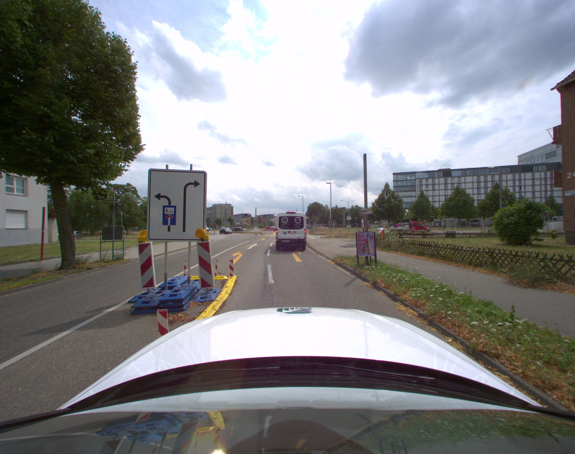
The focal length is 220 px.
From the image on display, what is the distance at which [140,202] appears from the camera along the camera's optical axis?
61.3 meters

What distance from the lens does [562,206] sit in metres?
12.6

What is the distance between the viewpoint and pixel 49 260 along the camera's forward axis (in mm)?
10478

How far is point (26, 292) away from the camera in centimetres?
572

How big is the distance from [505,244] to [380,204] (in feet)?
188

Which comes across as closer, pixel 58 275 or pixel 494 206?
pixel 58 275

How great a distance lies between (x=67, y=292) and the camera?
554 centimetres

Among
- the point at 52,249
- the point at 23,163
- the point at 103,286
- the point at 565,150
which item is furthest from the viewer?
the point at 52,249

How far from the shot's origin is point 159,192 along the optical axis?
441cm

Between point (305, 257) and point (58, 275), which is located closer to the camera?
point (58, 275)

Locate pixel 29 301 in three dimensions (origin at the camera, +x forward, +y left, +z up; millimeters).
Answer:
(5023, 6122, -1744)

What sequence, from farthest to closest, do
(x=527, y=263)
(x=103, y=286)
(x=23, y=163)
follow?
(x=23, y=163) → (x=103, y=286) → (x=527, y=263)

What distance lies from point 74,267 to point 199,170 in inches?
279

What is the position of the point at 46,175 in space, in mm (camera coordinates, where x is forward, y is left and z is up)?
(7956, 9061, 1817)

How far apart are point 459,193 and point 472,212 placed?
645cm

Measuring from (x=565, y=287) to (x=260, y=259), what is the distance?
30.6 ft

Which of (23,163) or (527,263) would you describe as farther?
(23,163)

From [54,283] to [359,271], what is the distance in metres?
9.53

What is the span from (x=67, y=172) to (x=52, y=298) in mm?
4563

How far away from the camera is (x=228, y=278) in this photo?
6.43 metres

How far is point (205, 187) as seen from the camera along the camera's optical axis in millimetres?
5092

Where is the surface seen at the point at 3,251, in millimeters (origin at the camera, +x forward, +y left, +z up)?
(12695, 17006, -1524)

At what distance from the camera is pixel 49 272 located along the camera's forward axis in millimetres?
7552
